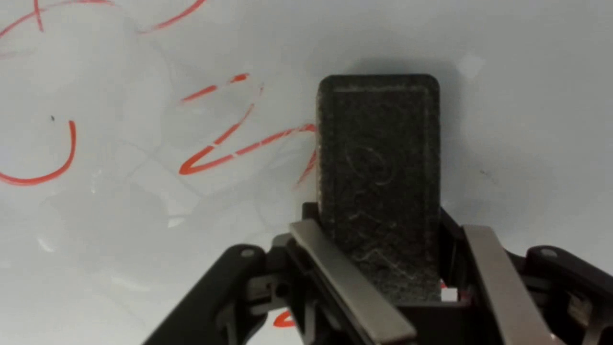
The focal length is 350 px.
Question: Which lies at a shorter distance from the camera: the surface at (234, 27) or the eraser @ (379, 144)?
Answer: The eraser @ (379, 144)

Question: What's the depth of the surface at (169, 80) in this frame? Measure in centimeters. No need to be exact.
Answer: 19 centimeters

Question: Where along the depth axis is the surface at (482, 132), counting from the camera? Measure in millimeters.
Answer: 164 millimeters

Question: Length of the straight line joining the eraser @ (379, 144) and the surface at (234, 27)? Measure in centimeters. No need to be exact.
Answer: 10 centimeters

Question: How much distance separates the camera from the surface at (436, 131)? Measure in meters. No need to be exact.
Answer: 0.14 meters

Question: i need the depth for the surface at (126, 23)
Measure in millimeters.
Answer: 189 millimeters

